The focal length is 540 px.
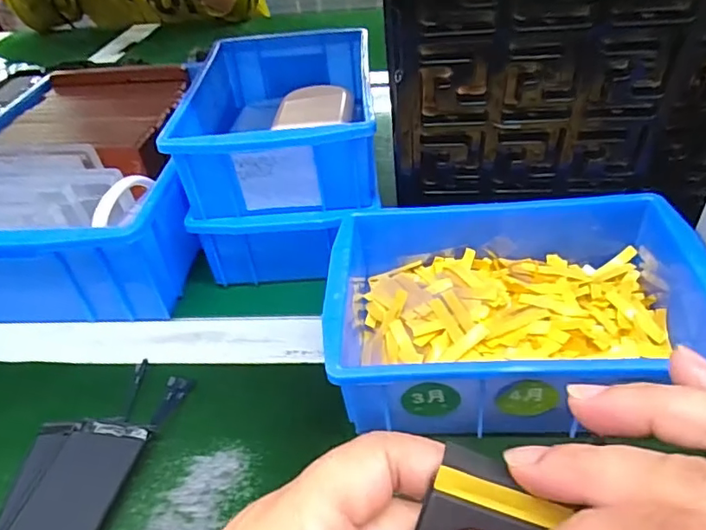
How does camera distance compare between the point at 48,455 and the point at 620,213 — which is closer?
the point at 48,455

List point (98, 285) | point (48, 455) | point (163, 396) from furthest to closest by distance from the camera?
point (98, 285), point (163, 396), point (48, 455)

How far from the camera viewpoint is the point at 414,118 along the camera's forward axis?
31.5cm

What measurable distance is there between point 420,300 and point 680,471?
0.21 meters

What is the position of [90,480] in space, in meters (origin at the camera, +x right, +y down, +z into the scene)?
(-0.131, 0.107, 0.273)

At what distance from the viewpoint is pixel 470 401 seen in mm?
267

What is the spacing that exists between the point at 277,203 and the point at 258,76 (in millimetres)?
188

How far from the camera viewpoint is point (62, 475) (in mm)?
276

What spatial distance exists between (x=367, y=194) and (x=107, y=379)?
20.1cm

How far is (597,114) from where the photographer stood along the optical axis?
1.000 feet

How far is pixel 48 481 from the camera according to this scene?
0.27m

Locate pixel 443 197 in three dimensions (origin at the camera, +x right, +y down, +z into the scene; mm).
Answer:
(60, -45, 359)

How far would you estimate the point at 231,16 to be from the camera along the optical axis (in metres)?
0.92

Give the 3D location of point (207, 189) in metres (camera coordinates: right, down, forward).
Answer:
(-0.093, -0.049, 0.348)

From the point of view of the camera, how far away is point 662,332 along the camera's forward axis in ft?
0.98

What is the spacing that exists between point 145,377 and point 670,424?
0.29m

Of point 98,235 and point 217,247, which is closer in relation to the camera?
point 98,235

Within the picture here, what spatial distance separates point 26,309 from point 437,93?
322mm

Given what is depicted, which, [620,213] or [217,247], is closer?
[620,213]

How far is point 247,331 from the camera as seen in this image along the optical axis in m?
0.37

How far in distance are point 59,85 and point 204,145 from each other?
12.49 inches

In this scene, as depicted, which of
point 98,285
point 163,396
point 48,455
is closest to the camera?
point 48,455

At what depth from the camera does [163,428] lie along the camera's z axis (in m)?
0.30
